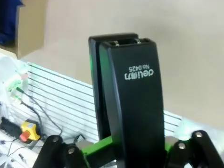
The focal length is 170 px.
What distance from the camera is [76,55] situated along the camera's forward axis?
0.357 meters

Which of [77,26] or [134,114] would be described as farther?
[77,26]

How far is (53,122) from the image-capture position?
691mm

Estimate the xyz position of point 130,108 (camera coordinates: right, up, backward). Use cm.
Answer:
(1.0, -1.3, -9.2)

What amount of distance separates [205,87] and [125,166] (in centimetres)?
28.3

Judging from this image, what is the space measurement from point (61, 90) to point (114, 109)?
53.7 cm

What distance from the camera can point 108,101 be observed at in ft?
0.340

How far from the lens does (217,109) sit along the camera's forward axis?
1.060 feet

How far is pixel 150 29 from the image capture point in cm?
29.0

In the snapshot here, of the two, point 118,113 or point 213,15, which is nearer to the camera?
point 118,113

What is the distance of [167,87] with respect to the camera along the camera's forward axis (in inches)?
13.14

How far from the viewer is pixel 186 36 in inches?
10.90

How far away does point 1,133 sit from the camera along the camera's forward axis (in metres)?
0.726

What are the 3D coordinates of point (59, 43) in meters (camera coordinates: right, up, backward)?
(-0.117, 0.089, -0.354)

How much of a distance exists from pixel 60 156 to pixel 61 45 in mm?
287

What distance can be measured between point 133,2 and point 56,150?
0.265m

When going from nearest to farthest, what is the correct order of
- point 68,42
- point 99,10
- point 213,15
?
point 213,15 < point 99,10 < point 68,42

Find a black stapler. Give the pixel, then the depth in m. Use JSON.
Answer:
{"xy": [130, 106], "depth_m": 0.092}
